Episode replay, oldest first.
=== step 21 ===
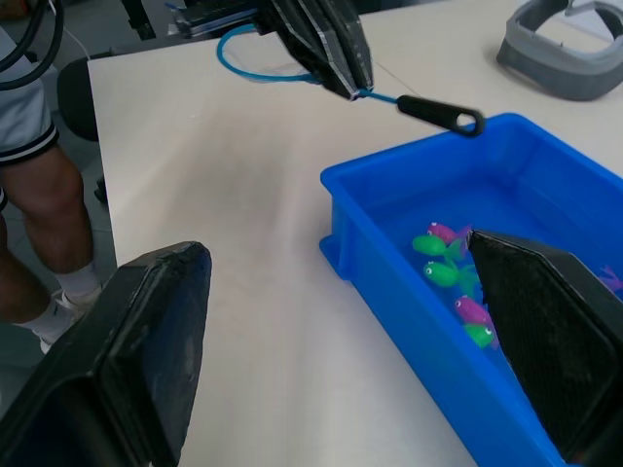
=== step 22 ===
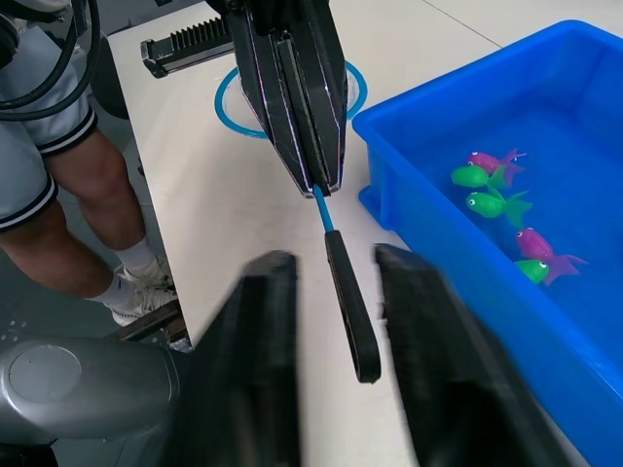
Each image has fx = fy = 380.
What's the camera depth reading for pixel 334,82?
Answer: 11.7 centimeters, roughly.
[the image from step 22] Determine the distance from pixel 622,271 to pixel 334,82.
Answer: The distance is about 22.4 centimeters.
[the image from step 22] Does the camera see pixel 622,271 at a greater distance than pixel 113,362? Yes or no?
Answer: no
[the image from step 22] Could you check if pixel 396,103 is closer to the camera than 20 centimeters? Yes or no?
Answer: no
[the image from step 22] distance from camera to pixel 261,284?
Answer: About 7.8 centimeters.
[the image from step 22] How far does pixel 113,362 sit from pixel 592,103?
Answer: They're about 45.6 centimeters apart.
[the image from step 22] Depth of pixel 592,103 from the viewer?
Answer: Depth: 28.1 centimeters.
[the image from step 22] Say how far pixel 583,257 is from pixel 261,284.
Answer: Around 24.2 centimeters, point to point.
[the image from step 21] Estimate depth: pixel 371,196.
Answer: 27.9 centimeters, roughly.
